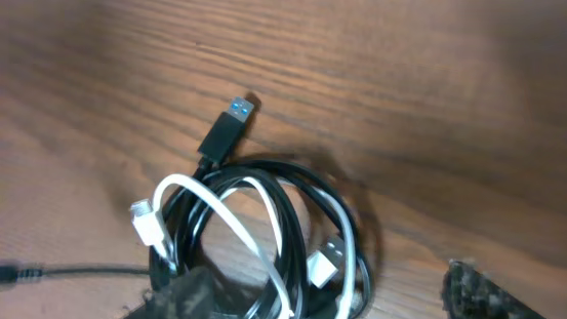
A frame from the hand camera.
In the gripper frame, where vertically is the free black plug at (219, 132) compared with the gripper's line of pointing (centimetres)? Format: JSON Use signs: + is up.

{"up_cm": 1.8}

Report the distance the free black plug at (219, 132) lies ahead of the fingertips along the gripper's heading. Use centimetres. Format: JSON

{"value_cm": 11.1}

The free black plug at (219, 132) sideways from the fingers: how far (centimetres)? Format: JSON Positive means right.

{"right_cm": -6.0}

